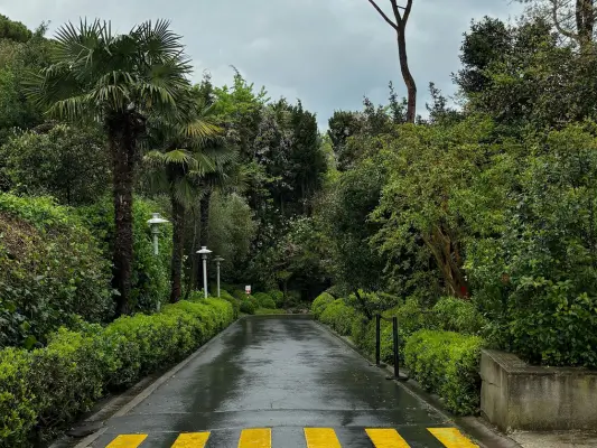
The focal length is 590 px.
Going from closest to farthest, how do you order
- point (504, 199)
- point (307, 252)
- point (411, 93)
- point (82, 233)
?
1. point (504, 199)
2. point (82, 233)
3. point (411, 93)
4. point (307, 252)

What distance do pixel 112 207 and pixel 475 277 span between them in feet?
32.6

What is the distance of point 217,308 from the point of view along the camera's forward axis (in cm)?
2684

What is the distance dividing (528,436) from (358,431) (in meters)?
1.96

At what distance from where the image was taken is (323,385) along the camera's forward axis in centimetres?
1087

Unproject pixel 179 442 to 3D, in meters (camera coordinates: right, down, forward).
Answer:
(-1.37, 2.52, 6.76)

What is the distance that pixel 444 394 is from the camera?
8.78 meters

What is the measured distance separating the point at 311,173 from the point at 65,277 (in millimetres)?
43556

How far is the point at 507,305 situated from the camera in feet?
25.0

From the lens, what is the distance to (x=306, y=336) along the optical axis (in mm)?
23408

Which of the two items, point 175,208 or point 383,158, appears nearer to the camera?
point 383,158

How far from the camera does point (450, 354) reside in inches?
339

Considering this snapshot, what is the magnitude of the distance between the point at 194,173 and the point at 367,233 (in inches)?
400

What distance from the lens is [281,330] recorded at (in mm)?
26356

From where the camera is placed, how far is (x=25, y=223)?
10360mm

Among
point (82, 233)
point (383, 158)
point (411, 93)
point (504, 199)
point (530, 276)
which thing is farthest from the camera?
point (411, 93)

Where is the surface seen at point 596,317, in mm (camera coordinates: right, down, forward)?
(3485, 1094, 6880)

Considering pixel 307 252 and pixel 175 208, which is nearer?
pixel 175 208

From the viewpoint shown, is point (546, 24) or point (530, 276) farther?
point (546, 24)

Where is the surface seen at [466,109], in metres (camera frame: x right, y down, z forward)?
(5.95, -4.06, 20.79)

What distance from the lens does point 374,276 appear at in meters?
16.6

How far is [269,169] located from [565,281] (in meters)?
45.9

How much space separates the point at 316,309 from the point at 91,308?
26047mm
